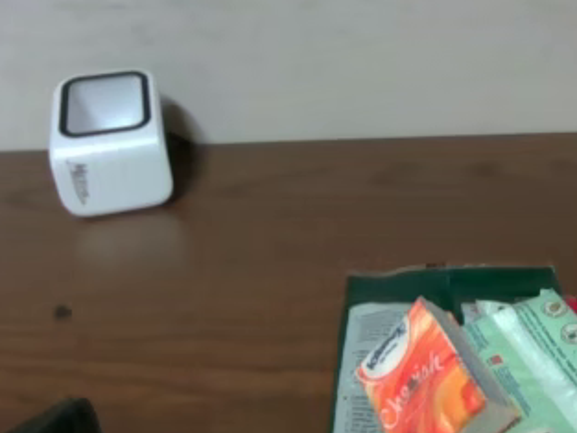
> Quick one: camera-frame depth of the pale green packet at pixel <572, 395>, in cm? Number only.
24.5
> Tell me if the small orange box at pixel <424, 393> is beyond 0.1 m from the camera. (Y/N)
Y
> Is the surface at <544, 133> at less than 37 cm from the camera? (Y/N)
N
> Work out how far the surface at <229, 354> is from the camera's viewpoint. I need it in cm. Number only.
35.9
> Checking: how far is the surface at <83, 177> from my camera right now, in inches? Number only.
19.9
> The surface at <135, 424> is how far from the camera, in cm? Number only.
32.4
